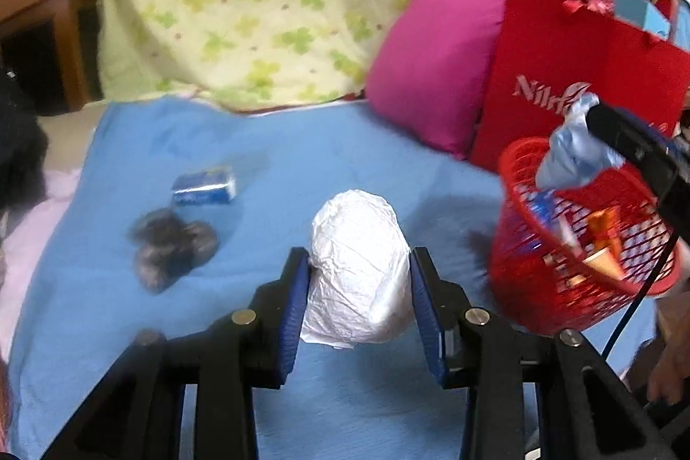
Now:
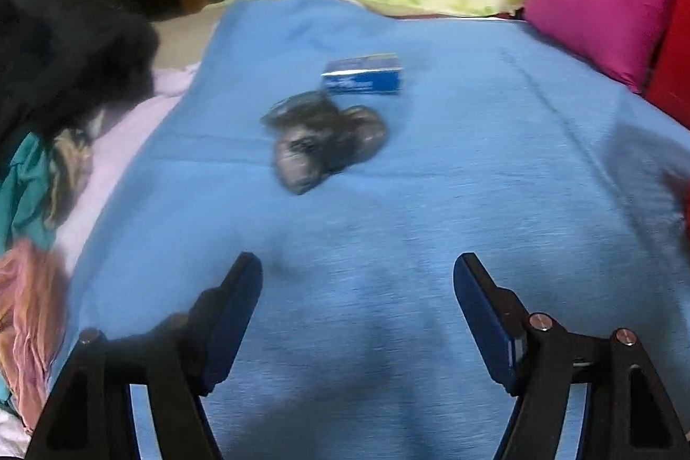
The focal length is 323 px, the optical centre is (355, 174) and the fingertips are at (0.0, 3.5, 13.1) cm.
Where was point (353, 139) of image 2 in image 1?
[190, 250]
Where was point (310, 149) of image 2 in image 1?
[157, 263]
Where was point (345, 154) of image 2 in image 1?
[185, 263]
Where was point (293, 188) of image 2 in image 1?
[152, 290]
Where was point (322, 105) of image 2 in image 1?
[170, 221]
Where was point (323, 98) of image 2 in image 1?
[171, 214]
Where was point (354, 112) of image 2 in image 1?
[191, 227]
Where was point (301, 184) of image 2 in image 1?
[156, 287]
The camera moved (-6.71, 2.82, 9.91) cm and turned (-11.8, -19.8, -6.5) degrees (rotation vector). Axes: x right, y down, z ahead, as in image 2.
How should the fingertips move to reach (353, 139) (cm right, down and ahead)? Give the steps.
Same point in image 1: (190, 250)
Lens distortion: too large to triangulate
Depth by eye ≈ 28.4 cm
Right of the camera = (x − centre x) × depth ÷ focal length = (353 − 355) × 28.4 ÷ 323 = -0.2 cm
Down from the camera = (y − centre y) × depth ÷ focal length = (139 − 174) × 28.4 ÷ 323 = -3.1 cm
Offset = (right, down, depth) − fingertips = (-0.2, -3.1, 28.4) − (0.0, 3.5, 13.1) = (-0.2, -6.6, 15.3) cm
Between the fingers? no
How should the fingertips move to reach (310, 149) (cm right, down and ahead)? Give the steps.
Same point in image 1: (157, 263)
Lens distortion: too large to triangulate
Depth by eye ≈ 25.5 cm
Right of the camera = (x − centre x) × depth ÷ focal length = (310 − 355) × 25.5 ÷ 323 = -3.6 cm
Down from the camera = (y − centre y) × depth ÷ focal length = (149 − 174) × 25.5 ÷ 323 = -2.0 cm
Offset = (right, down, depth) − fingertips = (-3.6, -2.0, 25.5) − (0.0, 3.5, 13.1) = (-3.6, -5.5, 12.4) cm
Between the fingers? no
